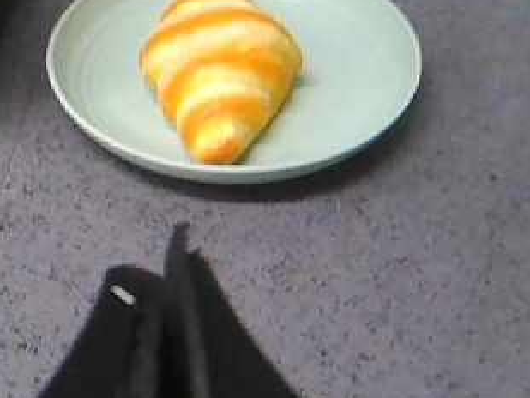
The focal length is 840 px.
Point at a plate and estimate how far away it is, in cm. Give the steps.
Position in the image: (357, 83)
Opposite edges: (47, 66), (421, 66)
Span in pixels = 421 - 47 = 374 px
Real span ≈ 19.2 cm
Distance = focal length · real span / span in pixels = 840 · 19.2 / 374 = 43.1 cm
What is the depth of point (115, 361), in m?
0.086
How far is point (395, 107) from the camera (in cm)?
41.4
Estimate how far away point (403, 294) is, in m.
0.357
